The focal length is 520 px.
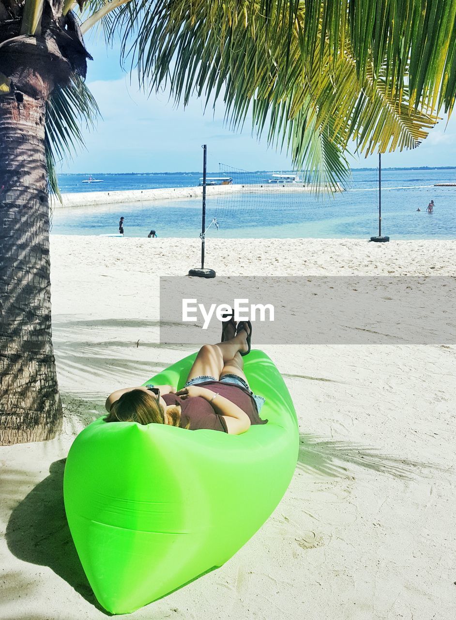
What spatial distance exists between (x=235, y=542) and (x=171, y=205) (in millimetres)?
39509

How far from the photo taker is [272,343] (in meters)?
5.41

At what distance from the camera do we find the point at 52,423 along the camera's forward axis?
3057mm

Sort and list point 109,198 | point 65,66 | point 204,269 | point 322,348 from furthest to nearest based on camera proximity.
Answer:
point 109,198 > point 204,269 > point 322,348 > point 65,66

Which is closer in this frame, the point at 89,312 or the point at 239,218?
the point at 89,312

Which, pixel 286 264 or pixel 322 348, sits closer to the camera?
pixel 322 348

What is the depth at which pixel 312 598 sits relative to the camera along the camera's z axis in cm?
202

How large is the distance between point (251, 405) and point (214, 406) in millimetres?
263

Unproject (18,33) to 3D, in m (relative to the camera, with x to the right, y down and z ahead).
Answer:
(-1.07, -1.41, 2.64)

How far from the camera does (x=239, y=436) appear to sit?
7.21ft

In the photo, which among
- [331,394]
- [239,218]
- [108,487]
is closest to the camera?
[108,487]

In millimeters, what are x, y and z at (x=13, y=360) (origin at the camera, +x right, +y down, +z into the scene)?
(-1180, 278, 2840)

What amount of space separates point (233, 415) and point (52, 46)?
6.90 ft

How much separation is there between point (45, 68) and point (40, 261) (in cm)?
103

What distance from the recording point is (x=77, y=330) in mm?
5367

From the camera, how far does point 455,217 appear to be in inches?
1081

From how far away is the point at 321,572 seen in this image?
7.11ft

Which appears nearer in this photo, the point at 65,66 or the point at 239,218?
the point at 65,66

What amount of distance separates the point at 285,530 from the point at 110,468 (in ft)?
3.53

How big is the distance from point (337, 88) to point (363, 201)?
4528cm

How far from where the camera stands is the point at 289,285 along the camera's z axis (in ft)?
27.3

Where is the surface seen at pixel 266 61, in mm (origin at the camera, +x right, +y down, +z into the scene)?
(270, -1723, 3582)

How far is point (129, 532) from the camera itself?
177 cm
